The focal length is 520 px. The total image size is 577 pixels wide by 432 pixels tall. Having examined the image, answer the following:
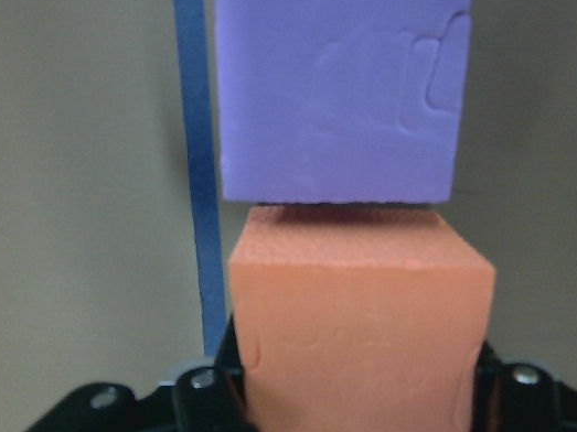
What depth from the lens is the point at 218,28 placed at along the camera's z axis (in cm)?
11.5

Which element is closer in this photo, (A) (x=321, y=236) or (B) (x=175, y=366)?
(A) (x=321, y=236)

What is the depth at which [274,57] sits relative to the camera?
0.12m

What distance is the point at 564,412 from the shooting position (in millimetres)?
96

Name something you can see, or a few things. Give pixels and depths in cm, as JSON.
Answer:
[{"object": "purple block", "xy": [340, 71], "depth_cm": 11.6}, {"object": "orange block", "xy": [359, 325], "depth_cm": 11.8}]

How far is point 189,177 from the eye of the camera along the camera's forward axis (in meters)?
0.19

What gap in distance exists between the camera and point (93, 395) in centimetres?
10.4

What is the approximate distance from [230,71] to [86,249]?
11.3 cm

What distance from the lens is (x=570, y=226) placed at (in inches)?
7.40

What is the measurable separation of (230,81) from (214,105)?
64mm

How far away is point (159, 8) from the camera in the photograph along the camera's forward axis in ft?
0.56

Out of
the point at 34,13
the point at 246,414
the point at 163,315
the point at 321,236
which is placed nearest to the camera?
the point at 246,414

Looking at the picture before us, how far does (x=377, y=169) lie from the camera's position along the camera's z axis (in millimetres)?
123

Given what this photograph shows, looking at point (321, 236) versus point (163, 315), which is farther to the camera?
point (163, 315)

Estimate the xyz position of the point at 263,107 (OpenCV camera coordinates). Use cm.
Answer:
(-0.6, -2.5, 11.9)

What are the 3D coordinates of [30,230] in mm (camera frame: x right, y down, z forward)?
(-97, 6, 198)

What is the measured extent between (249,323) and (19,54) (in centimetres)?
12.9

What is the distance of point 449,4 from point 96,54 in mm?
120
